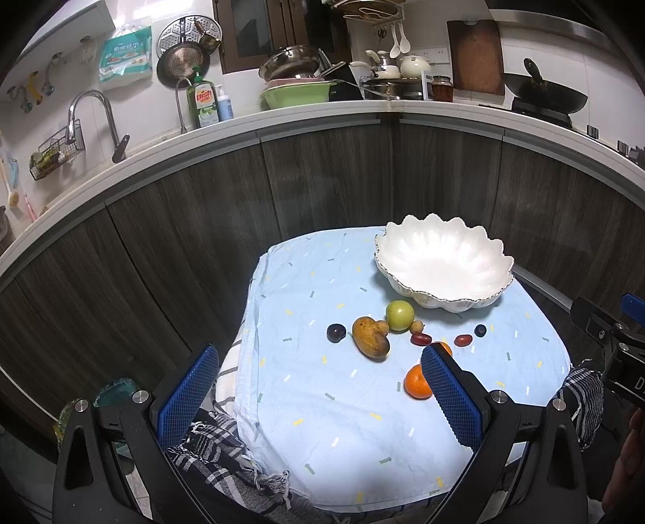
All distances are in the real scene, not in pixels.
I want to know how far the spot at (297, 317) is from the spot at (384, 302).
roughly 16.0 cm
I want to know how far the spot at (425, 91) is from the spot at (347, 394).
roughly 120.0 cm
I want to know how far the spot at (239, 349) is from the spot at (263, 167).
roughly 43.0 cm
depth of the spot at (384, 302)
Approximately 44.1 cm.
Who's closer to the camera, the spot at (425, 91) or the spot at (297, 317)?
The spot at (297, 317), by the look of it.
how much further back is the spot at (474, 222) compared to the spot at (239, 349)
It's 21.0 cm deeper.
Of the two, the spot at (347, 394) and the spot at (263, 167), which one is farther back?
That would be the spot at (263, 167).
